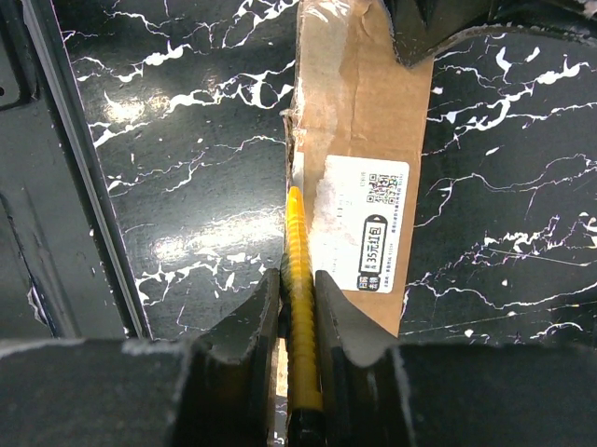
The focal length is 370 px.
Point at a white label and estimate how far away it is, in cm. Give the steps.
Location: (361, 191)
Opposite edges: (347, 288), (365, 158)
Size in pixels = √((365 − 347)² + (288 − 158)²) = 131 px
Physical size ≈ 7.4 cm
Depth = focal length × physical size / size in pixels = 370 × 7.4 / 131 = 20.9 cm
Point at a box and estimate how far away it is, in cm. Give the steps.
Location: (355, 118)
Opposite edges: (290, 156), (419, 171)
Size in pixels = √((419 − 290)² + (171 − 156)²) = 130 px
Physical size ≈ 7.1 cm
Depth = focal length × physical size / size in pixels = 370 × 7.1 / 130 = 20.2 cm
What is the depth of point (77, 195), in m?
0.284
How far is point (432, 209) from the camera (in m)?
0.275
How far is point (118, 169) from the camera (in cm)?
27.9
